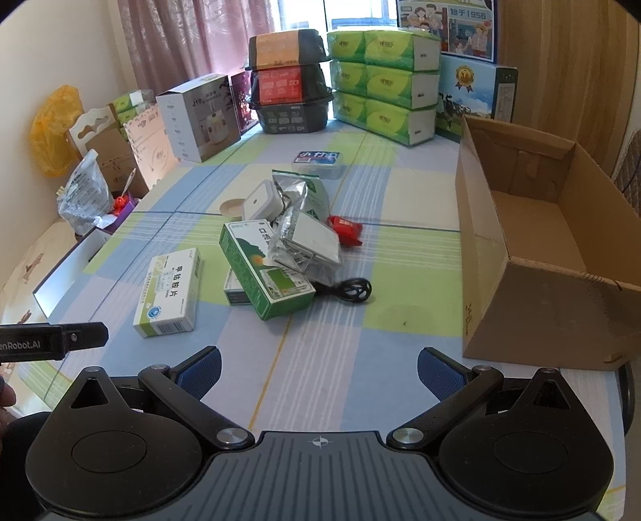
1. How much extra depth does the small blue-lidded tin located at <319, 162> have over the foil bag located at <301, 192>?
~7.7 cm.
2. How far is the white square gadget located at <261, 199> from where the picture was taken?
~40.9 cm.
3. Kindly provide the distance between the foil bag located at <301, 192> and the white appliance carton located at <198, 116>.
~36.5 cm.
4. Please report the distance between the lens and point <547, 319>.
~19.0 cm.
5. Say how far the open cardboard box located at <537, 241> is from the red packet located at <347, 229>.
~28.6 cm.
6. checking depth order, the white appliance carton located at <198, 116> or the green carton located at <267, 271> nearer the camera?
The green carton.
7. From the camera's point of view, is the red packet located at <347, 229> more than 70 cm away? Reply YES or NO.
NO.
